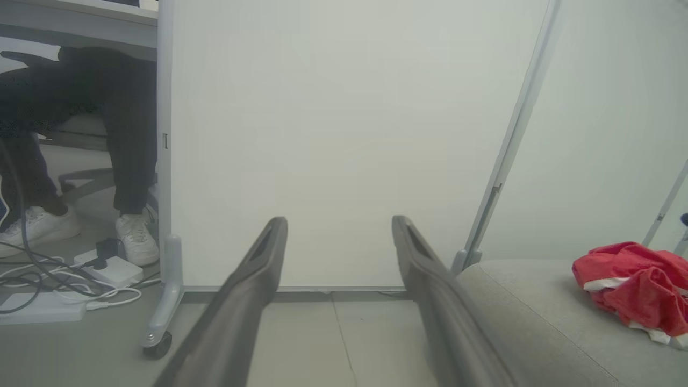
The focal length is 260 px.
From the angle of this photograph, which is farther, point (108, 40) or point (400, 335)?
point (400, 335)

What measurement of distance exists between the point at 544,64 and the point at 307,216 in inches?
32.47

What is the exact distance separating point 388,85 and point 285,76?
0.26 m

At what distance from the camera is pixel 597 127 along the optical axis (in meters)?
0.87

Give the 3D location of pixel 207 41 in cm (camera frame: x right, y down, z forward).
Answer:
(-28.4, -30.3, 54.0)

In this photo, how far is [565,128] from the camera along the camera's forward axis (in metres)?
0.85

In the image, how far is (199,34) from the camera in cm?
53.2

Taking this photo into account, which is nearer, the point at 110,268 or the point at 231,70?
the point at 231,70

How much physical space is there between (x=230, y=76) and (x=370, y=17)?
34.6 cm

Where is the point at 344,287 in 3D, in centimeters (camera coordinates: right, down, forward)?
(0.3, 32.8, 84.5)

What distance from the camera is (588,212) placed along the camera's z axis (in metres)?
1.01

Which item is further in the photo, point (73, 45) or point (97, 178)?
point (97, 178)

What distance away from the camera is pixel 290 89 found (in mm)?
612

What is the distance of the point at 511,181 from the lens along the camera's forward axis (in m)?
0.88

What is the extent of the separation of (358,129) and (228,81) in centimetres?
32.3

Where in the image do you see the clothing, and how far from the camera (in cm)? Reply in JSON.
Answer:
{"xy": [628, 285], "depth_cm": 40.3}

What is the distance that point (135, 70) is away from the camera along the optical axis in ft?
2.48

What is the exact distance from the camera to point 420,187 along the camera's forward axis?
0.80m
